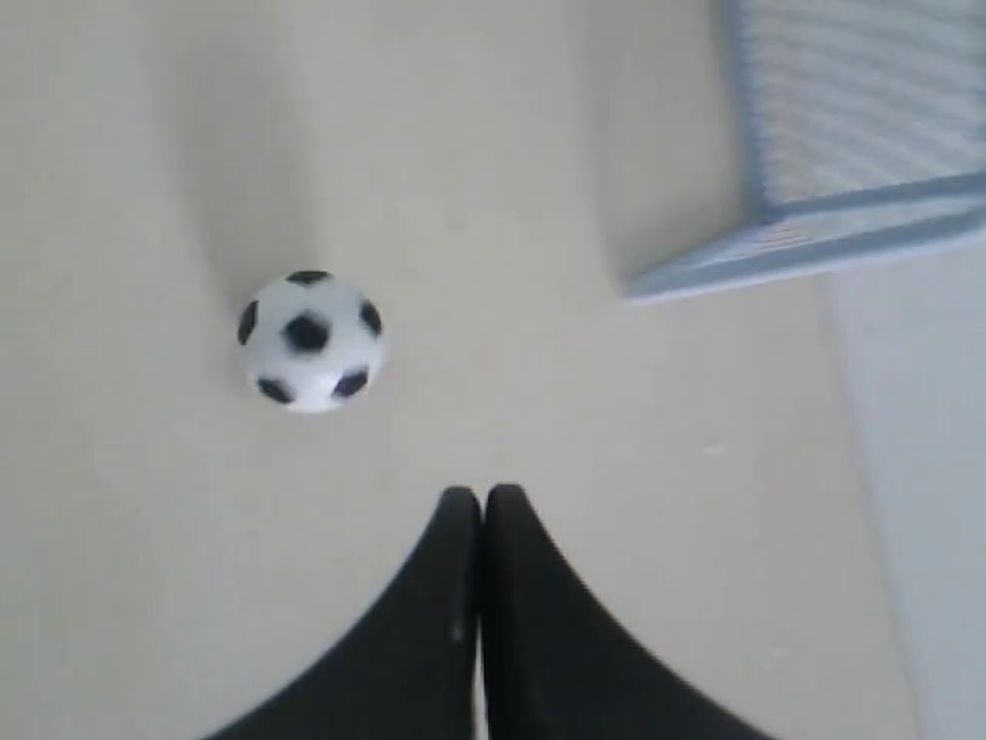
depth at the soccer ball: 8 inches
